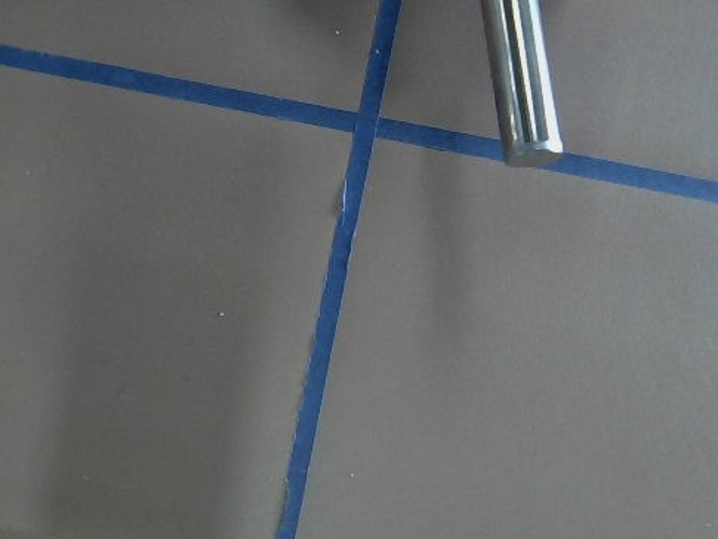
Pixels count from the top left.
1. how much behind the spot at 510,59 is the spot at 239,163
(Unit: mm) A rough figure will do.
107
